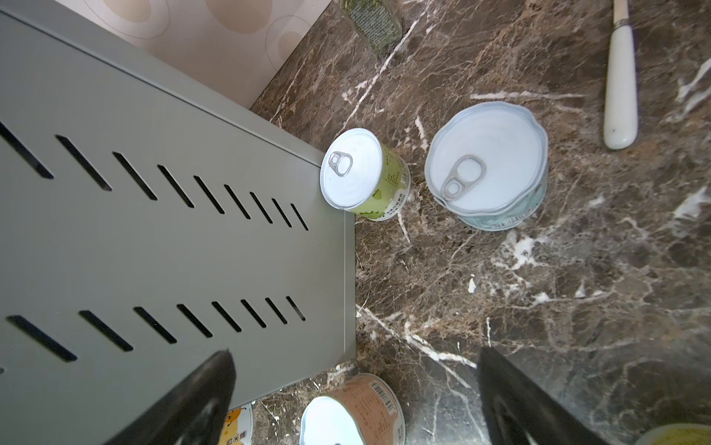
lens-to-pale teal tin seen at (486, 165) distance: 16.5 cm.
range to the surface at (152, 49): 42.6 cm.
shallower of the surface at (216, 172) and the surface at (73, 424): The surface at (73, 424).
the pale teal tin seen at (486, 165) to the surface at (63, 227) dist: 23.2 cm.
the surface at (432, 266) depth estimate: 23.7 cm.
